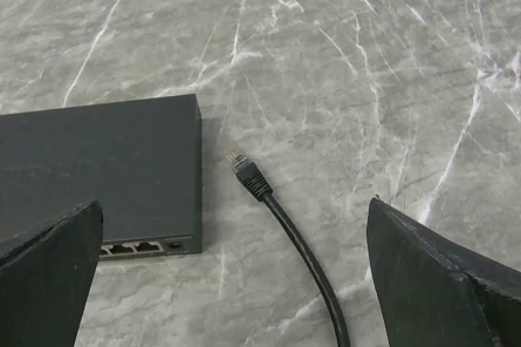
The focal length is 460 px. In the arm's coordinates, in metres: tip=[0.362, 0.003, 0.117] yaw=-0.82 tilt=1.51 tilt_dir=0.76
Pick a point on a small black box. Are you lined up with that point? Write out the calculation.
Small black box: pixel (19, 169)
Spot straight below the gripper: (262, 317)
Error right in the picture ≈ -0.143 m
Error up in the picture ≈ 0.081 m
Picture right, in the arm's axes = (cos(yaw), sin(yaw)) = (cos(-0.82), sin(-0.82)) = (0.682, -0.731)
Picture up, in the arm's axes = (-sin(yaw), cos(yaw)) = (0.731, 0.682)
Move = error right · picture right + error up · picture up = -0.143 · (0.682, -0.731) + 0.081 · (0.731, 0.682) = (-0.038, 0.160) m
Goal = tip + move = (0.362, 0.003) + (-0.038, 0.160) = (0.324, 0.163) m
Length of the move = √((-0.038)² + 0.160²) = 0.164 m
Lined up (within 0.02 m)? 0.164 ≥ 0.02, so no
